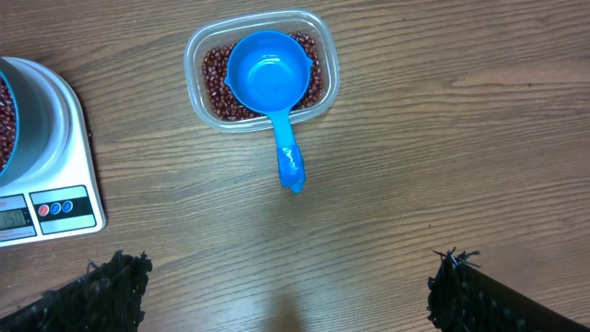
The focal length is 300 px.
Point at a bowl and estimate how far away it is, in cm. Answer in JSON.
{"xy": [224, 32], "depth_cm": 31.8}
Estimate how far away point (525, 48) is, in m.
0.40
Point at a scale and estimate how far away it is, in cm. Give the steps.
Position in the image: (50, 199)
Edges: (53, 71), (53, 238)
Size in the image = 238 - 71 = 167 px
True size ≈ 20.4 cm
Distance from the camera = focal length × true size / size in the image = 300 × 20.4 / 167 = 36.6 cm
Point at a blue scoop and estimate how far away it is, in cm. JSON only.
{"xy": [269, 63], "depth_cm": 35.1}
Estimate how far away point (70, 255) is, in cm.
38.7
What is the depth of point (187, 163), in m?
0.39
